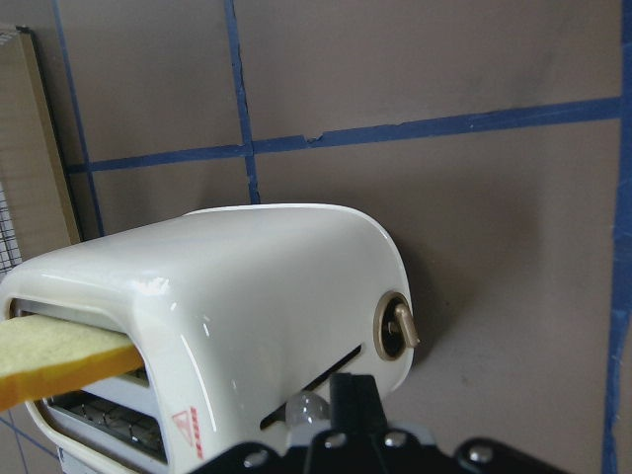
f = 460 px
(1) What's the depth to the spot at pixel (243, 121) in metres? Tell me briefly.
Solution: Looks like 0.350 metres.
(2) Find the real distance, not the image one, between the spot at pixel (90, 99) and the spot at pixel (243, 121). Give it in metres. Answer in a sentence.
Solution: My estimate is 0.213 metres.
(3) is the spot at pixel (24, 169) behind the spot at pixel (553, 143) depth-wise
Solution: yes
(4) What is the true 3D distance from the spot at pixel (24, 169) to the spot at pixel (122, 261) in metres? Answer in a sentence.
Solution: I'd say 0.429 metres.
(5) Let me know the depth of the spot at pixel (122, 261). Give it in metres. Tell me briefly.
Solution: About 0.226 metres from the camera.
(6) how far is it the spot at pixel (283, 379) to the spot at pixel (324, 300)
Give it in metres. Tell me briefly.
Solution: Roughly 0.045 metres.
